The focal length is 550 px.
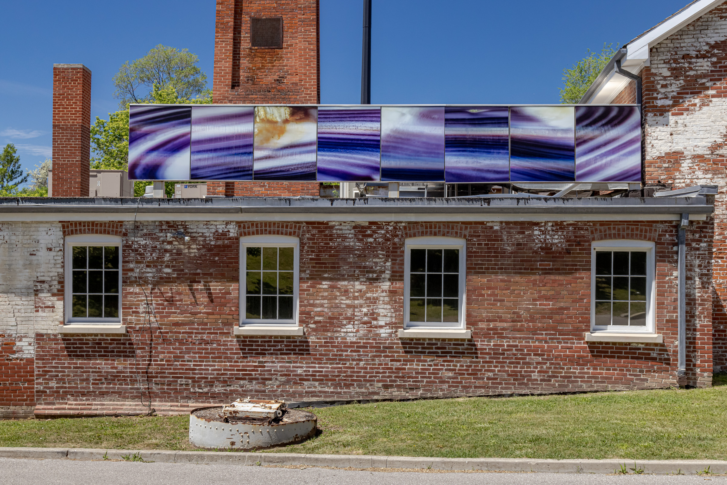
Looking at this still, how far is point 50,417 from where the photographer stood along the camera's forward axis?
10.6 meters

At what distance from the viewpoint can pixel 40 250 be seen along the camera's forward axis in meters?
10.6

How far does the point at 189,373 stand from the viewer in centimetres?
1052

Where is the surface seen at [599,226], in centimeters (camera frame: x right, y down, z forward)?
(429, -30, 1005)

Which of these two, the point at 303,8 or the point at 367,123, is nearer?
the point at 367,123

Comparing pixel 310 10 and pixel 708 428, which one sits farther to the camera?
pixel 310 10

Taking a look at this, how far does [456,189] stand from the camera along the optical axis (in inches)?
460

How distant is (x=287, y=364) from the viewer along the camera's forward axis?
34.2 ft

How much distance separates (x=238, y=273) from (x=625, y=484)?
282 inches

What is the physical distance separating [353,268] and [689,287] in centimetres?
613

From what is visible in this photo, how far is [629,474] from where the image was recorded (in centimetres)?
652

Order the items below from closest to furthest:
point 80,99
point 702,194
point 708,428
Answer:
point 708,428 → point 702,194 → point 80,99

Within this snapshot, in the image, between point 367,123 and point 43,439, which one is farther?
point 367,123

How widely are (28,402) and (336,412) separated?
612cm

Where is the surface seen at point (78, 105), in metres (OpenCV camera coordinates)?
(-7.25, -3.49, 14.02)

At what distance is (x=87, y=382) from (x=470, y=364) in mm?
7305

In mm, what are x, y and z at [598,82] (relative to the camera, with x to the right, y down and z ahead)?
(5722, -3903, 13422)

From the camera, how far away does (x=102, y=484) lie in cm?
655

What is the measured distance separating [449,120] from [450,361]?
15.5ft

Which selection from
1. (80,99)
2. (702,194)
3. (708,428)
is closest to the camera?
(708,428)

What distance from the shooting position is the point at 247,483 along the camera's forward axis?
21.4 feet

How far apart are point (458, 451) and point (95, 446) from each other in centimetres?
522

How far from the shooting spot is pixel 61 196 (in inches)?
526
